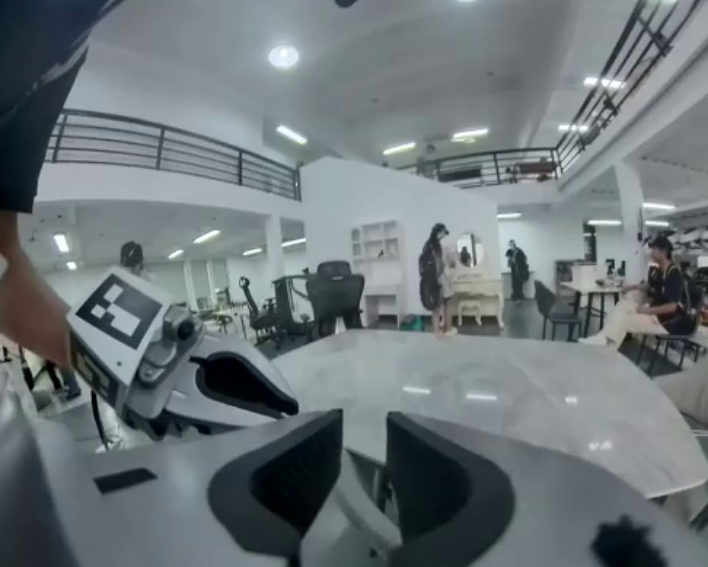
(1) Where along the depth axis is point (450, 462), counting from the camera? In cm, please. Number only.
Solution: 5.7
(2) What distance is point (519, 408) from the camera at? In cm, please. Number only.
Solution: 36.6
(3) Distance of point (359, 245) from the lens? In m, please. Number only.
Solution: 4.148
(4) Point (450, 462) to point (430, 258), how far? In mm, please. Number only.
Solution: 2555
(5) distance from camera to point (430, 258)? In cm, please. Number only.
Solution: 244.1
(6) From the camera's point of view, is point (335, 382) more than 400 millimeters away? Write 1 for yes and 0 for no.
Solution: 1
